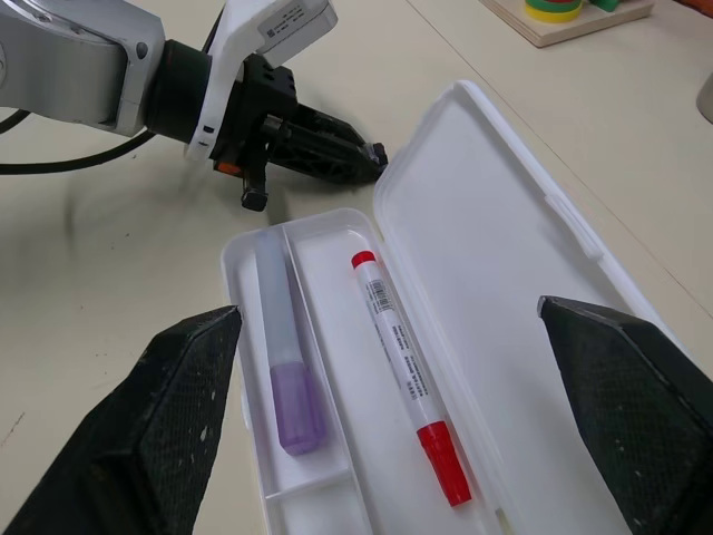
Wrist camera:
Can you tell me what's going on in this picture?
A robot arm and a pair of black gripper fingers are near an open white plastic case on a pale tabletop, with a red-and-white marker and a purple-ended translucent object inside the case.
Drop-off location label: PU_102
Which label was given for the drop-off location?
The drop-off location label is PU_102.
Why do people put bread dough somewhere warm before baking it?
Warmth helps the yeast work faster, so the dough rises.
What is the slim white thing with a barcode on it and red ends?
It's a red marker with a white barrel.
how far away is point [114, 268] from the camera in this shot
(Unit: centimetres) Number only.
25.5
